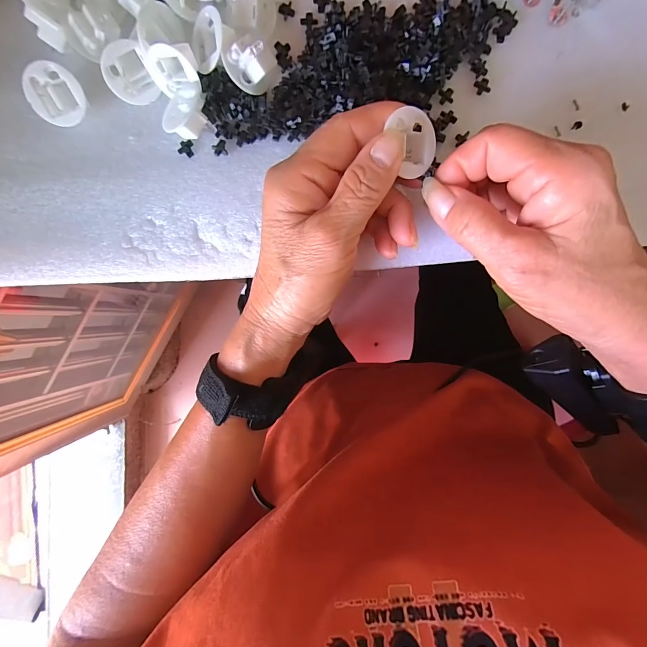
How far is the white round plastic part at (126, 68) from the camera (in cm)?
20.7
